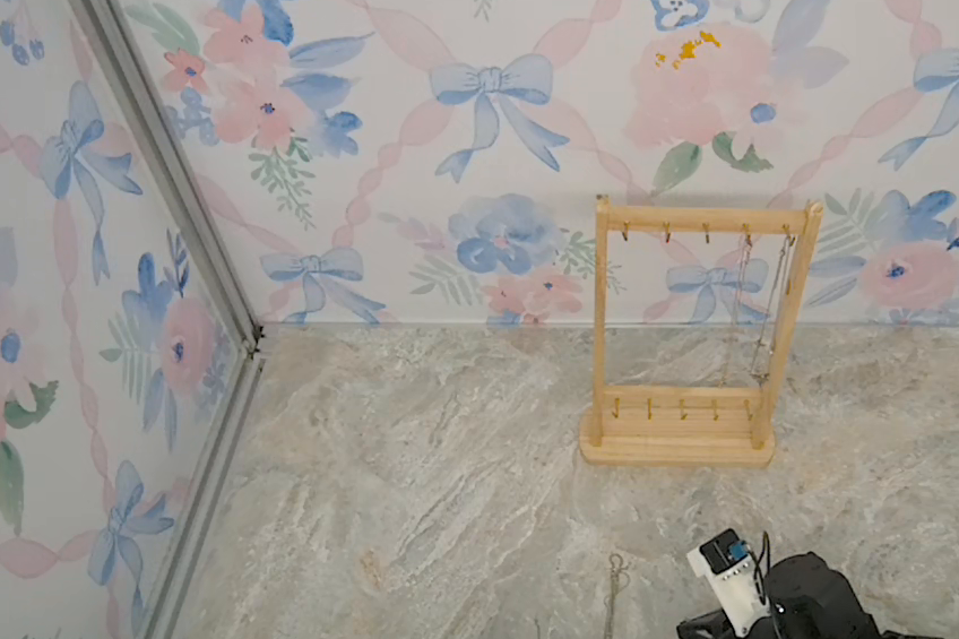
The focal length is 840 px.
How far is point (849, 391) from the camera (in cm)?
116.8
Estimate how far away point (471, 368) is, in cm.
118.5
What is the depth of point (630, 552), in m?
1.01
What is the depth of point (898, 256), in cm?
117.5
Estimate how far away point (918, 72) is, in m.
0.97
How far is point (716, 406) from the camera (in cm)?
104.3
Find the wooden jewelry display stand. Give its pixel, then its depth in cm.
(629, 424), 111.3 cm
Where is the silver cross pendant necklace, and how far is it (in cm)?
(741, 284), 124.3 cm
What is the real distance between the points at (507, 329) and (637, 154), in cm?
33.4
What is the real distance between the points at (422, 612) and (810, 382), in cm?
60.4
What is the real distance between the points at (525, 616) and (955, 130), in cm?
77.6
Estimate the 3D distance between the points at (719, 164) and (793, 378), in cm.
31.2
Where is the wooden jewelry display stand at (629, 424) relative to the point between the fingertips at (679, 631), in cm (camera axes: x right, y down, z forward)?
-4.4, -21.2, 24.0
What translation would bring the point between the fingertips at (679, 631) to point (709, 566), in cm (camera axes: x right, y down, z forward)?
2.1, -8.3, -8.3
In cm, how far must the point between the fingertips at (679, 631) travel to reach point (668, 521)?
18.3
